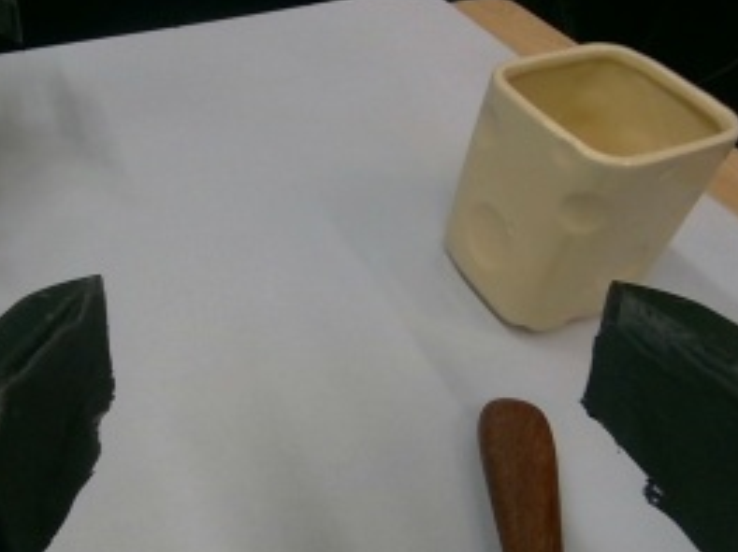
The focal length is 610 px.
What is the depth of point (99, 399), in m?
0.09
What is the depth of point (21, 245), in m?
0.34
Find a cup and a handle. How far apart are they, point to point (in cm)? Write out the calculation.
Cup: at (587, 191), depth ≈ 23.5 cm
Handle: at (517, 452), depth ≈ 24.4 cm
Difference across the image ≈ 10.6 cm
Depth difference = 24.4 - 23.5 = 0.9 cm
Total distance = sqrt(difference across the image^2 + depth difference^2) = sqrt(10.6^2 + 0.9^2) = 10.6 cm
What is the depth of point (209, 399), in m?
0.28
